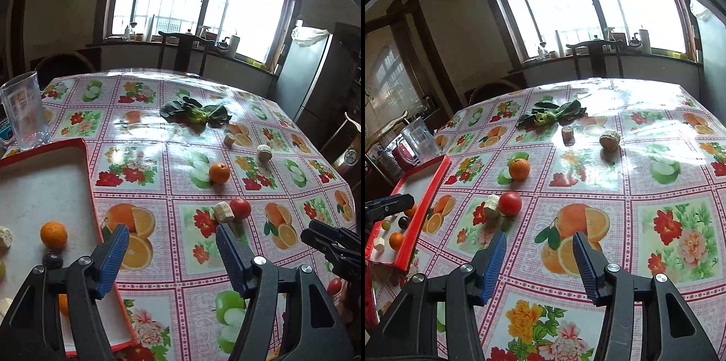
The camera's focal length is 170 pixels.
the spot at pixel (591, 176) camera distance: 24.1 centimeters
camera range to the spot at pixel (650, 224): 16.0 centimeters
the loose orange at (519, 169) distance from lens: 25.9 centimeters
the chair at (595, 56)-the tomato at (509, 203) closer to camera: the tomato
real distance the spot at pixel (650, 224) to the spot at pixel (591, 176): 11.0 centimeters
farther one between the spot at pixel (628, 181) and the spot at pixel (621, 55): the spot at pixel (621, 55)
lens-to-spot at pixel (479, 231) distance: 21.6 centimeters
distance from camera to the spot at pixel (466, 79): 152.5 centimeters
